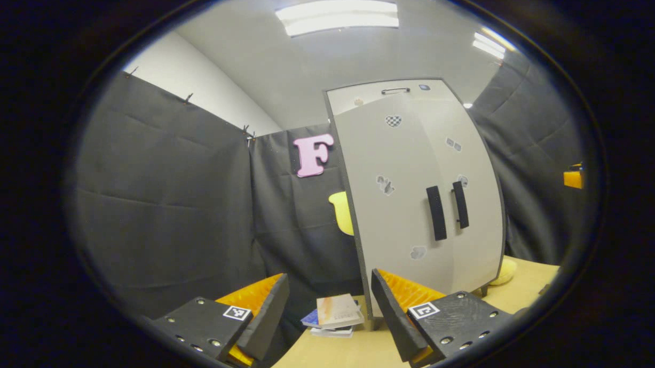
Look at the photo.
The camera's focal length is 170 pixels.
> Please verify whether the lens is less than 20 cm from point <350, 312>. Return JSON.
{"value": false}
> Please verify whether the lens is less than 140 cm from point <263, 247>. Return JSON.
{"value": true}
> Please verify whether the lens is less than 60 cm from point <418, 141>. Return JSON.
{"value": true}
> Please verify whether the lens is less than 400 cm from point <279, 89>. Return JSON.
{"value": true}
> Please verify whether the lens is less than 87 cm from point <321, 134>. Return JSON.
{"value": false}
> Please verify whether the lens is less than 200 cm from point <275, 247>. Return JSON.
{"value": true}
